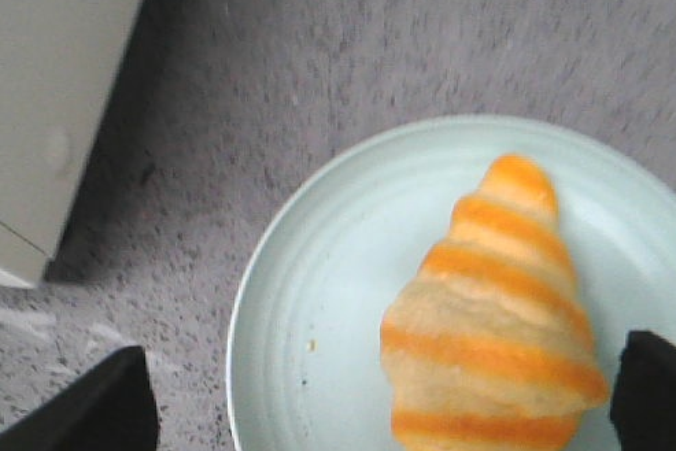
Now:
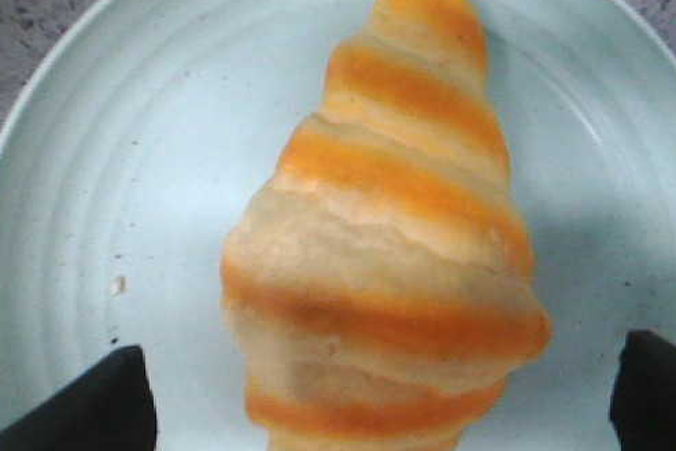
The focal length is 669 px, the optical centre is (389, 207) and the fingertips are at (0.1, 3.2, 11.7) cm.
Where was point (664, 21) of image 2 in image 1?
out of view
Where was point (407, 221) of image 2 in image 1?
[504, 297]
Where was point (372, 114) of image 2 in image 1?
[482, 235]
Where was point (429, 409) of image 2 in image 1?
[519, 425]
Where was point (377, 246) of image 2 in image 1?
[484, 311]
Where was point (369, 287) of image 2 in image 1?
[479, 334]
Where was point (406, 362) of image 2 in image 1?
[503, 385]
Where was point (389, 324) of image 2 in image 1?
[491, 358]
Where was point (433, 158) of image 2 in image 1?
[521, 262]
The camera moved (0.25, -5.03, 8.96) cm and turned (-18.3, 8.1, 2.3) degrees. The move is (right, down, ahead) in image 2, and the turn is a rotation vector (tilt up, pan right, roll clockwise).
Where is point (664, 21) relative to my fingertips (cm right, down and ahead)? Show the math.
Same point in image 1: out of view, so can't triangulate
Depth by eye ≈ 22.5 cm
Right of the camera ≈ 9.1 cm
Down from the camera ≈ -6.2 cm
Offset = (right, down, depth) − fingertips = (9.1, -6.2, 22.5) − (0.1, 3.2, 11.7) = (9.0, -9.4, 10.8) cm
Between the fingers? no
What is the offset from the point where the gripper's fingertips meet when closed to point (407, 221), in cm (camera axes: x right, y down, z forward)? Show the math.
Same point in image 1: (504, 297)
Lens distortion: small
Without the rotation = (504, 297) rotated by (18.3, -8.1, -2.3) degrees = (407, 78)
Disparity in y = 78 − 221 = -143 px
Pixels from centre = 78 − 207 = -129 px
Depth = (focal length × move down − pixels from centre × move ahead) / disparity = (669 × (-5.03) − (-129) × 8.96) / (-143) = (-3365.07 − (-1155.84)) / (-143) = -2209.23 / (-143) = 15.4 cm
Right of the camera = (x − centre x) × depth / focal length = (407 − 389) × 15.4 / 669 = 0.4 cm
Down from the camera = (y − centre y) × depth / focal length = (221 − 207) × 15.4 / 669 = 0.3 cm
Offset = (right, down, depth) − fingertips = (0.4, 0.3, 15.4) − (0.1, 3.2, 11.7) = (0.3, -2.9, 3.7) cm
Between the fingers? no
